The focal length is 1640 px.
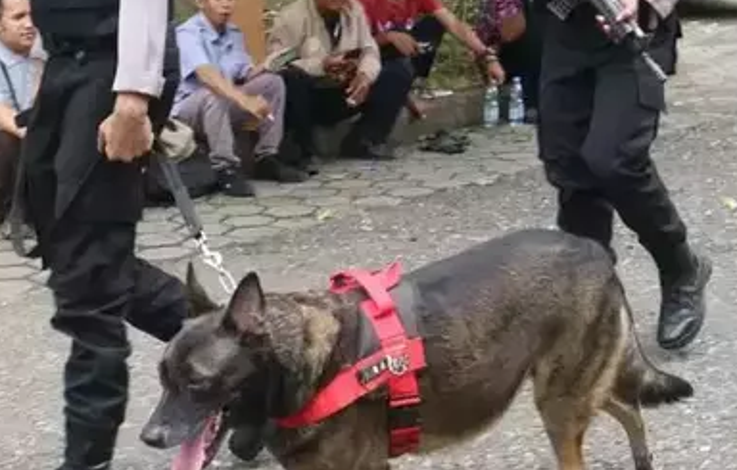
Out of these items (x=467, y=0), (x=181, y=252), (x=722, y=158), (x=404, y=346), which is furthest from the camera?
(x=467, y=0)

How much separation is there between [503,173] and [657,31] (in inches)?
134

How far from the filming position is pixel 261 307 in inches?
124

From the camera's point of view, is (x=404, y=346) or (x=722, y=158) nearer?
(x=404, y=346)

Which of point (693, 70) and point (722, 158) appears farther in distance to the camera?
point (693, 70)

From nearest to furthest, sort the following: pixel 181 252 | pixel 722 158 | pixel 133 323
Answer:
1. pixel 133 323
2. pixel 181 252
3. pixel 722 158

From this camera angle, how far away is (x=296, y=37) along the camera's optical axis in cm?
815

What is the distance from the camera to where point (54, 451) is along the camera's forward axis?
14.7ft

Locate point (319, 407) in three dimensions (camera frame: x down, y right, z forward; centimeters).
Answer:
(34, -10, 326)

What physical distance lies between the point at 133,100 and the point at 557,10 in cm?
159

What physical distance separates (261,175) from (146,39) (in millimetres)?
4459

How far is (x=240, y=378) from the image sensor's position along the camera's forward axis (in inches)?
123

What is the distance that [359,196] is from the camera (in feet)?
24.9

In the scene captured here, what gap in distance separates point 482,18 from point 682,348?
4463 mm

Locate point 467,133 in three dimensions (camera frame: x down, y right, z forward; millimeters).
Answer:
(-561, 543, 9051)

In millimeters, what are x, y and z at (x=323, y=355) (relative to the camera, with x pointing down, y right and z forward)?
(239, -90, 3277)

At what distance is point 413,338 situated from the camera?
3.41 m

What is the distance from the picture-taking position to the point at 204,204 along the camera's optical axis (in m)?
7.51

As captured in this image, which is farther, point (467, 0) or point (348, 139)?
point (467, 0)

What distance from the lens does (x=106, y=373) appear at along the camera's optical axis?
3.79m

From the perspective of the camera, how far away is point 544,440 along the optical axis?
4453 millimetres

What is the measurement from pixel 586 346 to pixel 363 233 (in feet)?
10.4

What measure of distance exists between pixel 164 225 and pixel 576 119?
2743 millimetres
